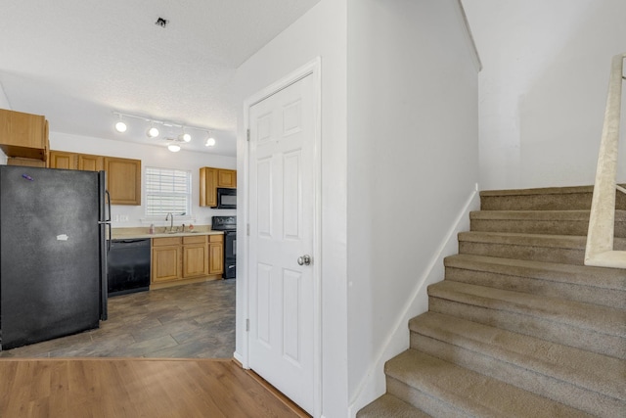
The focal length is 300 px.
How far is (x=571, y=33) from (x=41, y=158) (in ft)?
20.1

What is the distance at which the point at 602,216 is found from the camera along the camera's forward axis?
3.02 ft

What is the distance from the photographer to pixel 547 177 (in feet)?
11.0

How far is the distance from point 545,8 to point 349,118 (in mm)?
3448

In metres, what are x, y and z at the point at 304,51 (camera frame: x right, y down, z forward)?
(-0.05, -0.99, 1.89)

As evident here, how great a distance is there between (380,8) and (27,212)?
11.8 feet

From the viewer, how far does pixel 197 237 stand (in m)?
5.35

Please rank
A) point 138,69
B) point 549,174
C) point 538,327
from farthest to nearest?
1. point 549,174
2. point 138,69
3. point 538,327

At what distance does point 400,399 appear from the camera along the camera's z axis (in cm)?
167

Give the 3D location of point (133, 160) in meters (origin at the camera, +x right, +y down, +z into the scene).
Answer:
(-3.03, -0.83, 5.07)

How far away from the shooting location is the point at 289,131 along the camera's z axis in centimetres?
201

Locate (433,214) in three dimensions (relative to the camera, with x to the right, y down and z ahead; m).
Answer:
(0.91, 0.04, 2.27)

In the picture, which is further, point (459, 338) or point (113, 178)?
point (113, 178)

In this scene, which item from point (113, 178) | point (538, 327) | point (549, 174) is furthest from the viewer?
point (113, 178)

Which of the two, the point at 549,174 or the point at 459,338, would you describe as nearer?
the point at 459,338

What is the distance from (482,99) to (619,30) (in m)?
1.27

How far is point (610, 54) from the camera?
9.65ft

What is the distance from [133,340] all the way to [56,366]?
1.99ft

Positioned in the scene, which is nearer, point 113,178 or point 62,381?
point 62,381

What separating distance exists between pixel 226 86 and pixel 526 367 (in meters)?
3.20

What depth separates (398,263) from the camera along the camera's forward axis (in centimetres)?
192

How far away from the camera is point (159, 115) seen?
12.5 ft

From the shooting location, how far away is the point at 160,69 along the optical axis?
2.66m
